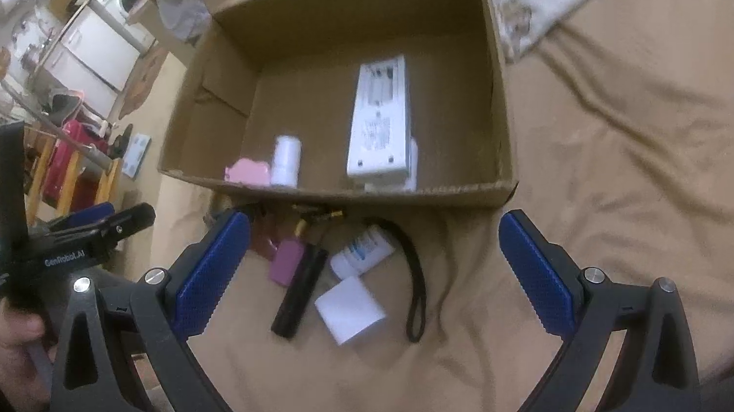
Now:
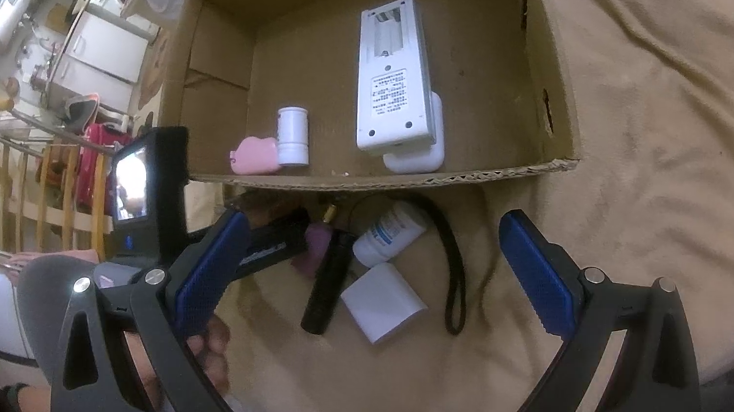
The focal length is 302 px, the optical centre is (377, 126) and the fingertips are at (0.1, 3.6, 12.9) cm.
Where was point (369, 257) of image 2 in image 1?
[344, 269]
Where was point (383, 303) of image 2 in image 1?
[353, 310]
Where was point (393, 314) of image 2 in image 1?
[361, 320]
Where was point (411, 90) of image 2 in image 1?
[395, 134]
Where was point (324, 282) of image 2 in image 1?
[296, 291]
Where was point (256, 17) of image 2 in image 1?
[264, 54]
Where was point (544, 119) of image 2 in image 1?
[498, 166]
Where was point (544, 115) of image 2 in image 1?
[499, 163]
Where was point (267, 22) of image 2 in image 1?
[273, 61]
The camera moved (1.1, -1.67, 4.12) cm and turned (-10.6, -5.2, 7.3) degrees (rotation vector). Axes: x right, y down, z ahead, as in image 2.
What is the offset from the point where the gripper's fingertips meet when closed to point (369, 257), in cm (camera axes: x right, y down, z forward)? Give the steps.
In image 1: (344, 269)
Lens distortion: too large to triangulate
Depth by eye ≈ 18.2 cm
Right of the camera ≈ -0.5 cm
Down from the camera ≈ 8.4 cm
From the fingertips = (right, down, depth) - fingertips = (-0.5, 8.4, 18.2) - (0.1, 3.6, 12.9) = (-0.6, 4.8, 5.3) cm
Would the fingertips close on that exact spot? no
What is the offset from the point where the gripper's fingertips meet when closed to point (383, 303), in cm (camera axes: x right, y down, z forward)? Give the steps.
In image 1: (353, 310)
Lens distortion: large, but it has little effect on this depth
Corrected for the turn = (353, 310) rotated by (10.6, 5.2, -7.3) degrees = (400, 240)
Shift in y = 240 - 303 = -63 px
Pixels from centre = 240 - 126 = 114 px
Depth = (focal length * move down - pixels from centre * move ahead) / shift = (302 * (-1.67) - 114 * 4.12) / (-63) = (-504.34 - 469.68) / (-63) = -974.02 / (-63) = 15.5 cm
Right of the camera ≈ 0.4 cm
Down from the camera ≈ 10.3 cm
From the fingertips = (right, down, depth) - fingertips = (0.4, 10.3, 15.5) - (0.1, 3.6, 12.9) = (0.3, 6.7, 2.6) cm
Would the fingertips close on that exact spot? no
